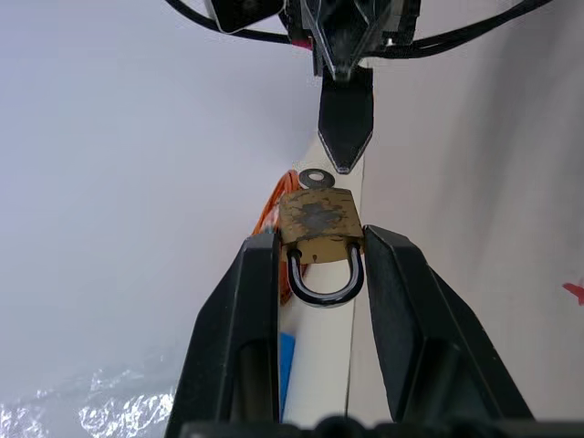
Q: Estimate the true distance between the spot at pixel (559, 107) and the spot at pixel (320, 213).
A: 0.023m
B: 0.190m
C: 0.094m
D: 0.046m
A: B
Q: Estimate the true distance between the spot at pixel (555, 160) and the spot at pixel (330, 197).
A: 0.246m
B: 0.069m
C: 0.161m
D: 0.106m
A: C
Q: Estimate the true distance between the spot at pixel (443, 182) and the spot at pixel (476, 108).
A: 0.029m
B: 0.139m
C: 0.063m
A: C
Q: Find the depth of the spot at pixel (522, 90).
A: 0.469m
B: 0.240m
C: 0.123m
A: B
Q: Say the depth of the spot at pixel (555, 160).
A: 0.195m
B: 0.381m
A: A
